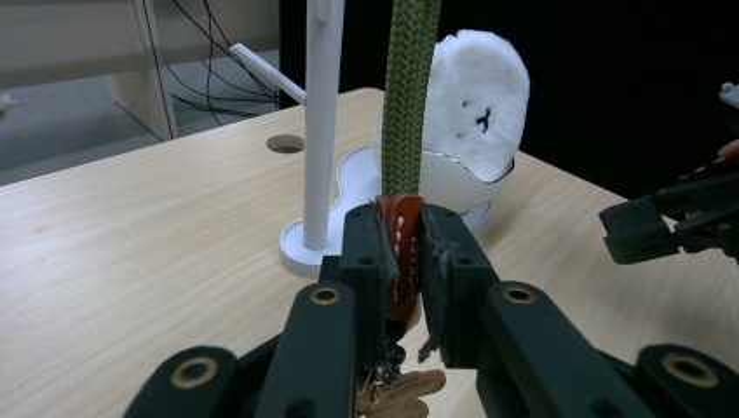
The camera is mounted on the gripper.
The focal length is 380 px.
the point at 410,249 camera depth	100 mm
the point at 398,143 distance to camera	98 mm
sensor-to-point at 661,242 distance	263 mm
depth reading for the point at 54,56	1204 mm
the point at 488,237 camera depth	369 mm
